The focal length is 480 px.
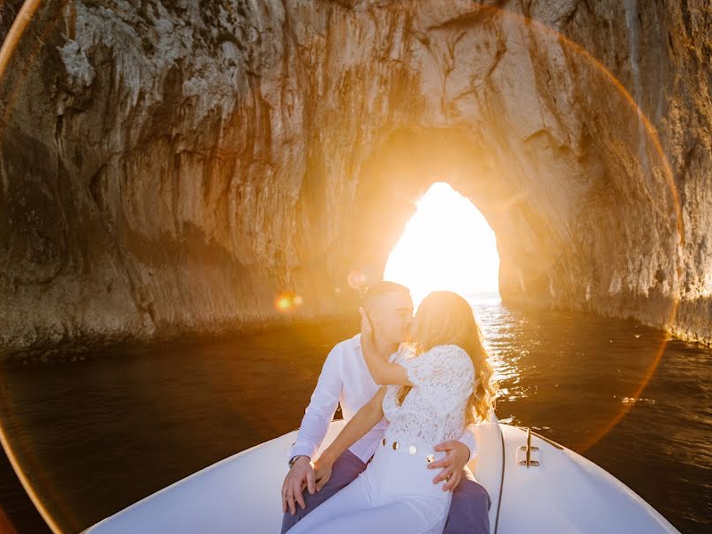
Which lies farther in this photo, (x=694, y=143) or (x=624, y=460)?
(x=694, y=143)

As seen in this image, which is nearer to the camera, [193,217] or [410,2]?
[193,217]

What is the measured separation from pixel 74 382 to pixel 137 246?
5811 mm

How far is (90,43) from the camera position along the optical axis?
11583 millimetres

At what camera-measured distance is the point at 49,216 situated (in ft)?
34.5

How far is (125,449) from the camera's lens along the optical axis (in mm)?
4853

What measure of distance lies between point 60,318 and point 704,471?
11209mm

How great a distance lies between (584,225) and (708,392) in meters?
14.3

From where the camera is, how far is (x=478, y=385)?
2167 mm

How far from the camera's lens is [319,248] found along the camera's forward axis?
21.3m

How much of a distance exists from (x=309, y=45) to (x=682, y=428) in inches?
670

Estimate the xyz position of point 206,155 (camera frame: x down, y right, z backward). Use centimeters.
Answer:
(-352, -471, -1517)

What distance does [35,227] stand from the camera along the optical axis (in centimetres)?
1016

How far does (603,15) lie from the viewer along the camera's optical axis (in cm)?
1312

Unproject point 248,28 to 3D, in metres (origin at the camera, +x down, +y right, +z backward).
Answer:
(-7.82, -3.50, -15.72)

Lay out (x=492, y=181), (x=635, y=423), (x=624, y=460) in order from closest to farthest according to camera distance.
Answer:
(x=624, y=460) < (x=635, y=423) < (x=492, y=181)

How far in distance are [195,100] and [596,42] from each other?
11908 mm

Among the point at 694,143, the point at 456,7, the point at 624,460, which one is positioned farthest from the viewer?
the point at 456,7

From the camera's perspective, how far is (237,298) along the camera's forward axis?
1643 centimetres

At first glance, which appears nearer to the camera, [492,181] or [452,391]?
[452,391]

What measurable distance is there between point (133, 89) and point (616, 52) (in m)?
13.1

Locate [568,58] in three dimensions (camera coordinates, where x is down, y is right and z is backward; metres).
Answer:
(-6.69, 6.81, -15.12)

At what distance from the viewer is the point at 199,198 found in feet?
50.2
